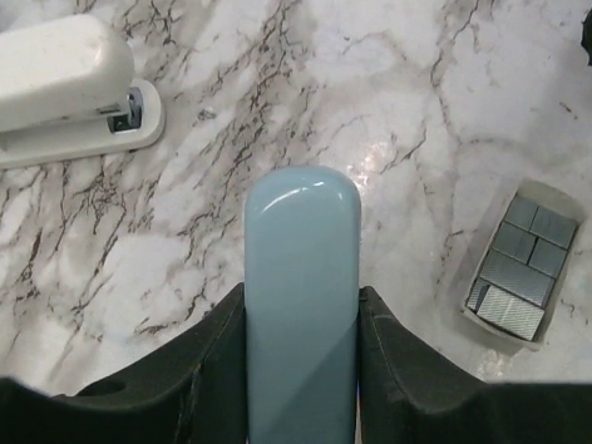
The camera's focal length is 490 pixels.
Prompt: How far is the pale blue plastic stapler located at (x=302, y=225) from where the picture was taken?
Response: 11.4 centimeters

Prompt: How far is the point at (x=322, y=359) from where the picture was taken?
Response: 11.5 centimeters

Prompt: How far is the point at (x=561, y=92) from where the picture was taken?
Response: 21.1 centimeters

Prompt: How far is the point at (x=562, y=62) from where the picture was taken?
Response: 21.6 centimeters

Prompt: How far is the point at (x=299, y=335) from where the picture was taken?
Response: 11.5 centimeters

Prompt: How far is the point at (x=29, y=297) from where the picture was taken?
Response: 19.2 centimeters

